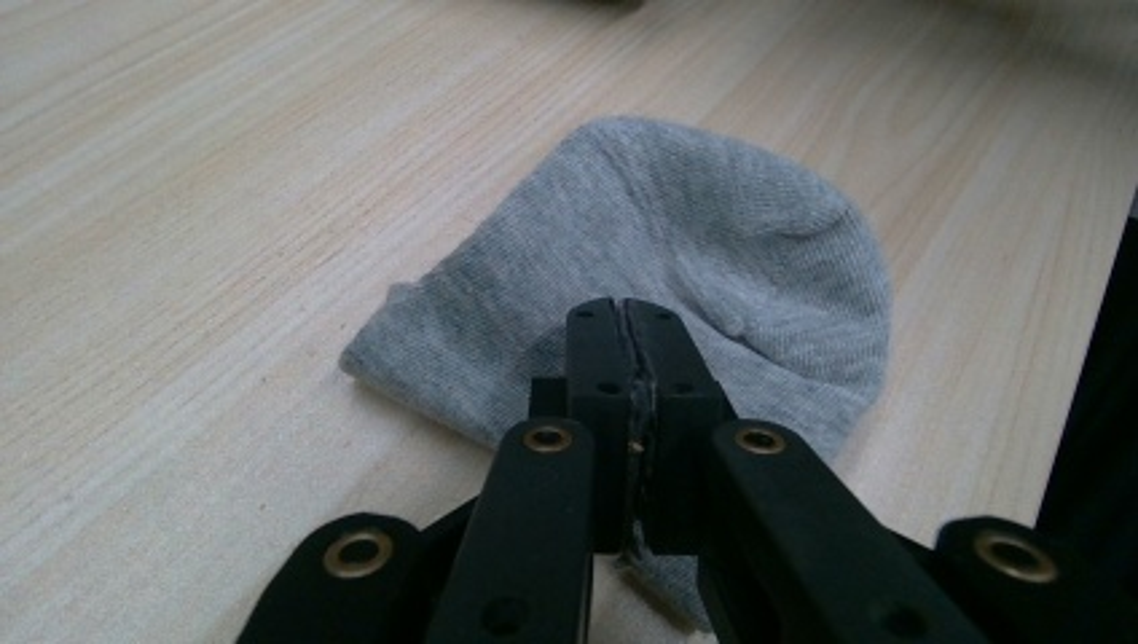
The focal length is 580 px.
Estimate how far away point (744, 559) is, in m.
0.062
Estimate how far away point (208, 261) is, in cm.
12.0
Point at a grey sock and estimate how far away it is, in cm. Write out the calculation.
Location: (666, 216)
Endpoints: (428, 276), (887, 294)
Apparent span = sqrt((887 - 428)^2 + (294 - 276)^2) = 459 px
True span: about 8.4 cm
Depth = focal length * true span / apparent span = 580 * 8.4 / 459 = 10.6 cm
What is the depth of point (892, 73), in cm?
17.9
